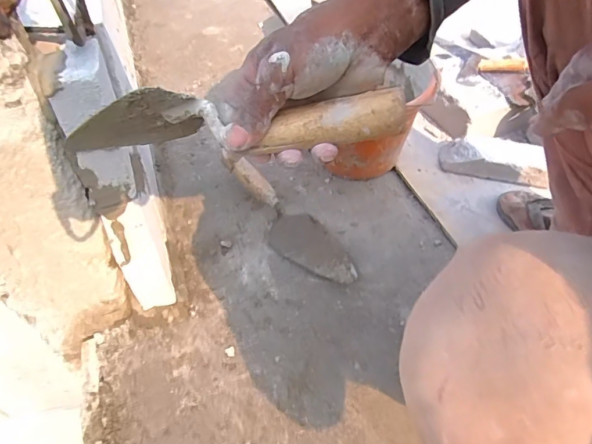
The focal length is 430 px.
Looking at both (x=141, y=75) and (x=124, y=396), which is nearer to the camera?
(x=124, y=396)

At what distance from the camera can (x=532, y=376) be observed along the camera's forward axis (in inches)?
5.80

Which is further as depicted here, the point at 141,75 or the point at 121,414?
the point at 141,75

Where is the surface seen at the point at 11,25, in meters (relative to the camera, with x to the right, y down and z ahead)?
(-0.214, -0.148, 0.328)

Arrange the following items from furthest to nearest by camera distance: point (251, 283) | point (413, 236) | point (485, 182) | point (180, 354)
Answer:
point (485, 182), point (413, 236), point (251, 283), point (180, 354)

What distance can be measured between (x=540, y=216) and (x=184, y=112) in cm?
56.1

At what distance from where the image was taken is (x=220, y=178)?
78.4 cm

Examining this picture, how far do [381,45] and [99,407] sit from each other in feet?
1.59

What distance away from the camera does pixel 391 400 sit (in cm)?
52.0

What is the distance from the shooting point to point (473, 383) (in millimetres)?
162

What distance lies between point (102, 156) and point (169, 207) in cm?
35.4

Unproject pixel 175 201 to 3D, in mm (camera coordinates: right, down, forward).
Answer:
(-205, -36, 738)

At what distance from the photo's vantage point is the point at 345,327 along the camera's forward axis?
58.7 cm

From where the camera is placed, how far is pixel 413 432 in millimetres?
497

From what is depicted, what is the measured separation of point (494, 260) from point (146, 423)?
461 mm

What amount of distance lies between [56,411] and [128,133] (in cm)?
63.0

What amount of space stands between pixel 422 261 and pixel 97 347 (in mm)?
468

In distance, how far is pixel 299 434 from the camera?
1.609 ft

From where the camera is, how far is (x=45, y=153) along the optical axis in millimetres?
355

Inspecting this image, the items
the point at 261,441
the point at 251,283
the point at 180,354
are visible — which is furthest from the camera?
the point at 251,283

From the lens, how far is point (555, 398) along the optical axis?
141 mm

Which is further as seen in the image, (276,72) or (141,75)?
(141,75)

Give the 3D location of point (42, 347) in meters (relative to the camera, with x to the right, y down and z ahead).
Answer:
(-0.337, 0.166, 0.584)
